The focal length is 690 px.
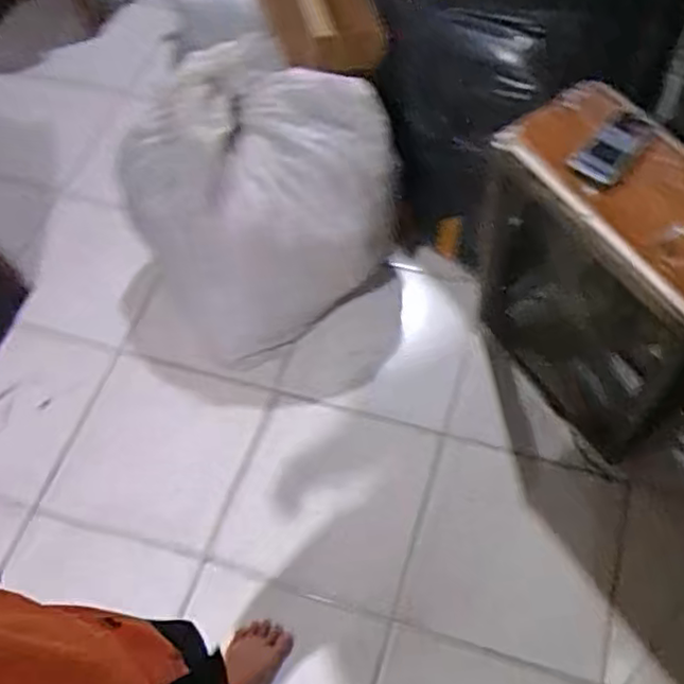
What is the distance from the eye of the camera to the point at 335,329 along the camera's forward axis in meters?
1.646

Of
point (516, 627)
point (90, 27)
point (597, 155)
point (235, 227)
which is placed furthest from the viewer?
point (90, 27)

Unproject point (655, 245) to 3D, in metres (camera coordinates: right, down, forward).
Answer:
(0.500, -0.154, 1.072)

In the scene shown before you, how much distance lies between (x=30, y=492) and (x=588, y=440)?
4.212 ft

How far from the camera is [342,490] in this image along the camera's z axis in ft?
4.912

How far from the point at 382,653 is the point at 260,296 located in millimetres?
791

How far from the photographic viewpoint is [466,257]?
1.668 m

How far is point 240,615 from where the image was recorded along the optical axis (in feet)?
4.521

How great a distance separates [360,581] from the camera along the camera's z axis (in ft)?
4.598

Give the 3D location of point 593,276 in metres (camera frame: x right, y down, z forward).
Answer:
(0.557, -0.145, 1.499)

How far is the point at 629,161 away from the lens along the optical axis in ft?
3.615

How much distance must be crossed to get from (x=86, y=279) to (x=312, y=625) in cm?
96.5

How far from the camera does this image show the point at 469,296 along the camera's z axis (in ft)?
5.513

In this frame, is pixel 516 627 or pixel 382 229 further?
pixel 382 229

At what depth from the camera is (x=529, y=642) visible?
4.280ft

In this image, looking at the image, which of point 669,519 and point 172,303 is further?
point 172,303

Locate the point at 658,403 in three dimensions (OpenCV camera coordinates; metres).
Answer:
(0.667, 0.130, 1.415)

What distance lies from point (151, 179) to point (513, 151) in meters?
0.786

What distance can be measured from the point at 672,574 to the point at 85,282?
146.1cm

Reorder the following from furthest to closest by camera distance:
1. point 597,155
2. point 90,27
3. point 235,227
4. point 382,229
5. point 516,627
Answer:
point 90,27 → point 382,229 → point 235,227 → point 516,627 → point 597,155

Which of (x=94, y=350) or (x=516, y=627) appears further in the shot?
(x=94, y=350)

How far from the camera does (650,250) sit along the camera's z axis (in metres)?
1.067

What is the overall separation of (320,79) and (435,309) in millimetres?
601
